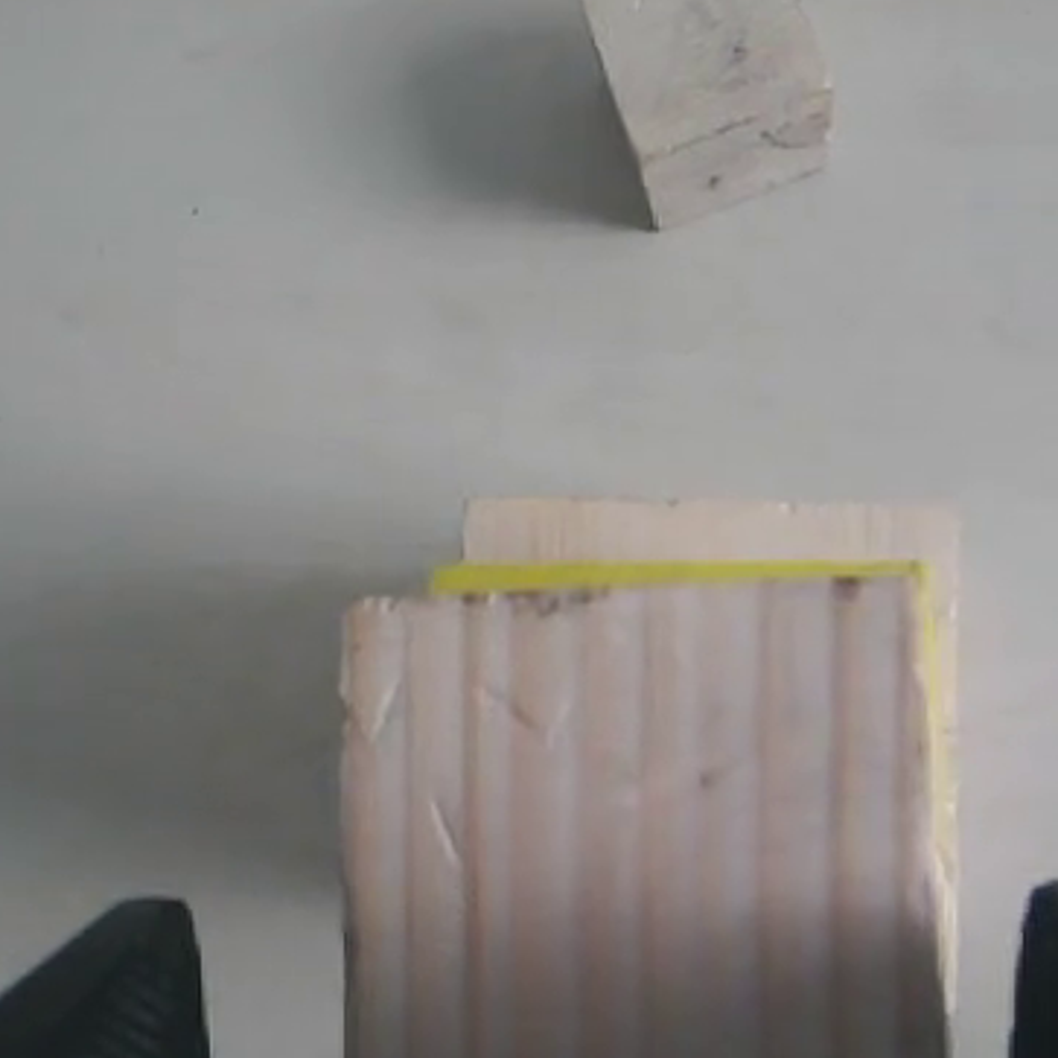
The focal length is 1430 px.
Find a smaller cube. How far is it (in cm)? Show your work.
Position in the image: (703, 39)
Opposite edges: (620, 108), (813, 44)
Size in pixels = √((813 − 620)² + (108 − 44)²) = 203 px
Actual size ≈ 3.8 cm
Depth = focal length × actual size / size in pixels = 1430 × 3.8 / 203 = 26.8 cm
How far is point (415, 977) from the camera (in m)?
0.11
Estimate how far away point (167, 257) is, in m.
0.33
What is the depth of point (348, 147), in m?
0.32
